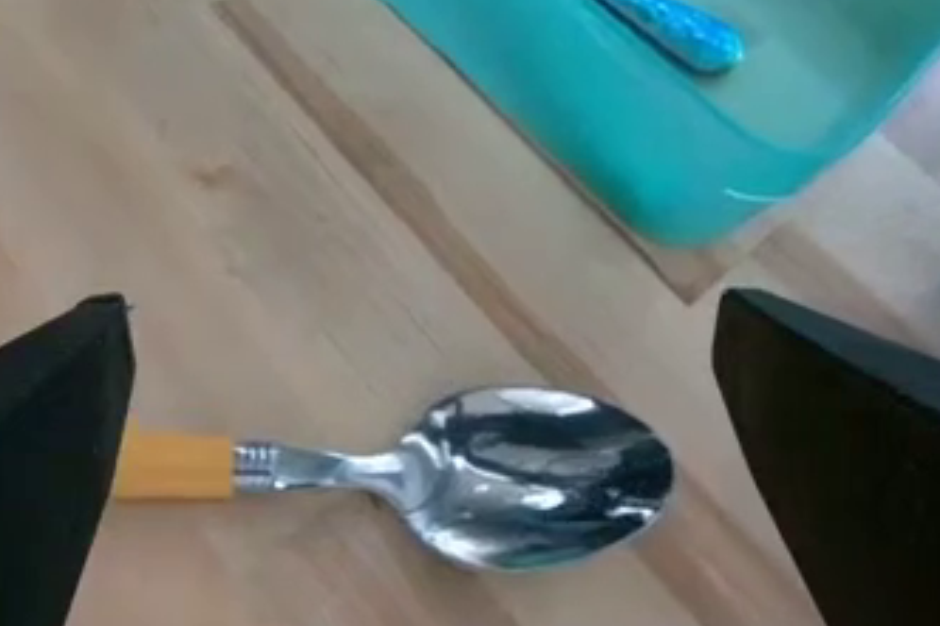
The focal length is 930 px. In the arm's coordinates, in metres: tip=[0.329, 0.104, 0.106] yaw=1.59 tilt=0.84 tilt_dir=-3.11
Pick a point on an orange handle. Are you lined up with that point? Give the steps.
Orange handle: pixel (174, 465)
Where the gripper would land if lowered vertically: (412, 500)
Gap right in the picture ≈ -0.054 m
Gap up in the picture ≈ 0.007 m
Picture right, in the arm's axes = (cos(yaw), sin(yaw)) = (cos(1.59), sin(1.59)) = (-0.019, 1.000)
Picture up, in the arm's axes = (-sin(yaw), cos(yaw)) = (-1.000, -0.019)
Move = gap right × picture right + gap up × picture up = -0.054 × (-0.019, 1.000) + 0.007 × (-1.000, -0.019) = (-0.006, -0.054) m
Goal = tip + move = (0.329, 0.104) + (-0.006, -0.054) = (0.323, 0.050) m
Distance to move = √((-0.006)² + (-0.054)²) = 0.054 m
Lined up (within 0.02 m)? 0.054 ≥ 0.02, so no
